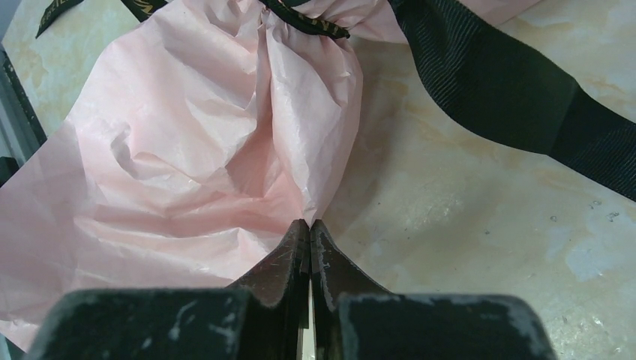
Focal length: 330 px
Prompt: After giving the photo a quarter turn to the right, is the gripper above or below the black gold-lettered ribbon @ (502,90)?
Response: Above.

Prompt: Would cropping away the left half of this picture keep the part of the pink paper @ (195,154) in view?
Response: No.

